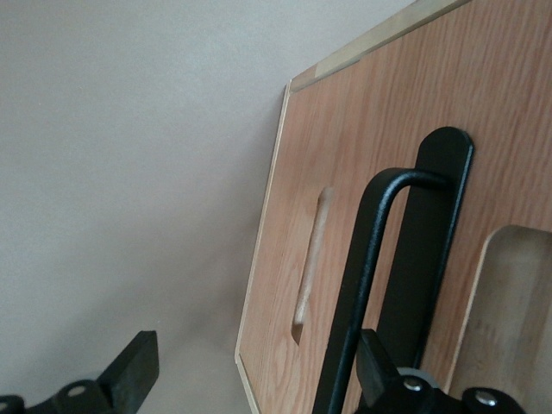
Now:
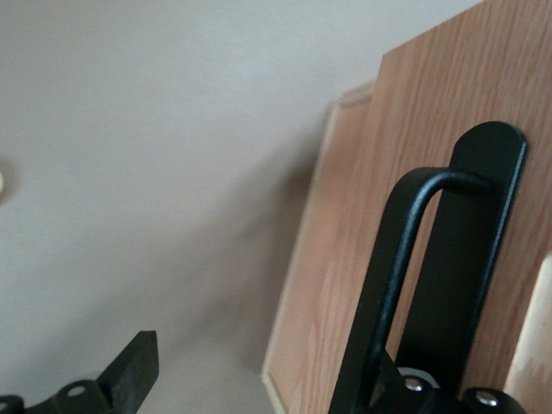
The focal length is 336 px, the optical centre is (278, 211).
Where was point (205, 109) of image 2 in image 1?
[156, 102]
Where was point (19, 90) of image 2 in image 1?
out of view
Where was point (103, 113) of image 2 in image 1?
[53, 112]
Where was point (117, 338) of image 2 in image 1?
[88, 329]
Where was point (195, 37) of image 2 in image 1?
[139, 31]
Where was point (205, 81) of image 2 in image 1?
[154, 74]
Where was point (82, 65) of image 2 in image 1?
[25, 65]
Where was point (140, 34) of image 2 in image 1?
[82, 30]
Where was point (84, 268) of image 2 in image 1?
[49, 264]
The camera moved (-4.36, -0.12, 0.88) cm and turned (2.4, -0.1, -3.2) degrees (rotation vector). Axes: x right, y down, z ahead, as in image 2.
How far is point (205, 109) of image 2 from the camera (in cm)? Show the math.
Same point in image 1: (156, 102)
Lens distortion: small
Corrected for the turn = (156, 102) rotated by (-2.4, 0.1, 3.2) degrees = (164, 111)
Disparity in x = 164 - 205 = -41 px
Pixels from centre = 164 - 278 = -114 px
Depth = (focal length · move right - pixels from centre · move ahead) / disparity = (336 · (-4.36) - (-114) · 0.88) / (-41) = (-1464.96 - (-100.32)) / (-41) = -1364.64 / (-41) = 33.3 cm
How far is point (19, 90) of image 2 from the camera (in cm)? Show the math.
Same point in image 1: out of view, so can't triangulate
Depth by eye ≈ 28.1 cm
